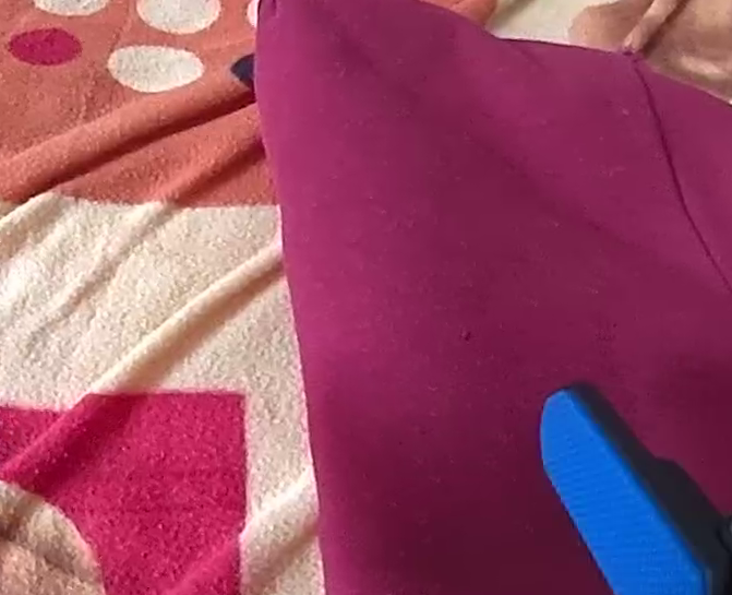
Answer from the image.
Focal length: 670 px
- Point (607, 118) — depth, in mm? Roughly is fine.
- 207 millimetres, roughly.
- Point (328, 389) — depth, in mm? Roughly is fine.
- 159 millimetres, roughly.
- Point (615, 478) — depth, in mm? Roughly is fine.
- 92 millimetres, roughly.
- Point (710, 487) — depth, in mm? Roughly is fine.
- 148 millimetres, roughly.
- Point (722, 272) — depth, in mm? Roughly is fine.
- 195 millimetres, roughly.
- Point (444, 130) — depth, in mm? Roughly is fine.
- 191 millimetres, roughly.
